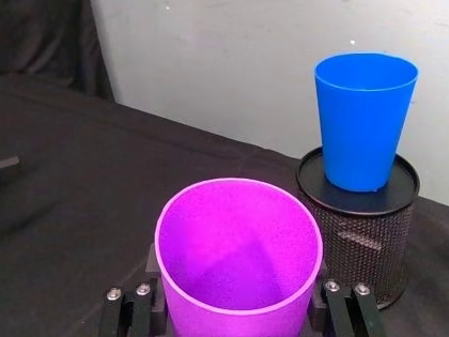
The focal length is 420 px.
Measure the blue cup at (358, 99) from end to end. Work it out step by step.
Actual size ≈ 9.7 cm
Edge pixels: (335, 184), (371, 52)
Size in pixels = √((371 - 335)² + (184 - 52)²) = 137 px
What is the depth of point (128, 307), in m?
0.137
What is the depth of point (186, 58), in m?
0.944
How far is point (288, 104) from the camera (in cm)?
83.3
